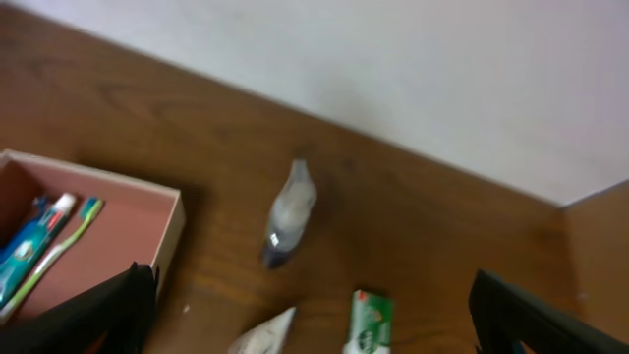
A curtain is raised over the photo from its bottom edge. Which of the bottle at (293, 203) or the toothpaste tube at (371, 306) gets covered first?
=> the toothpaste tube
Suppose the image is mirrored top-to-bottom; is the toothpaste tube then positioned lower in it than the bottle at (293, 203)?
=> no
